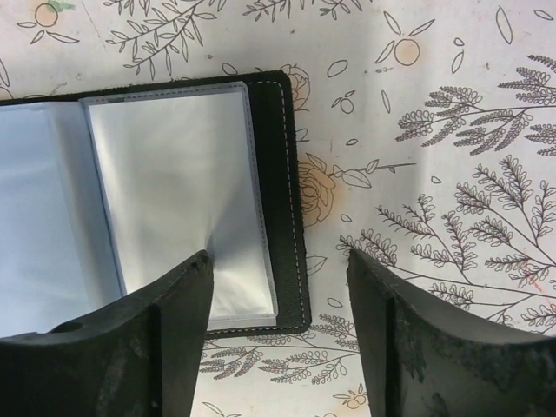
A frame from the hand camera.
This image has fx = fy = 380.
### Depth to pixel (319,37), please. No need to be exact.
14 centimeters

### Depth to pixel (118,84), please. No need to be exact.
14 centimeters

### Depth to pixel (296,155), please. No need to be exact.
14 centimeters

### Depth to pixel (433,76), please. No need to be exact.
14 centimeters

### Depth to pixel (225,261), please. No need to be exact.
15 centimeters

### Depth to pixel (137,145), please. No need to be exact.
14 centimeters

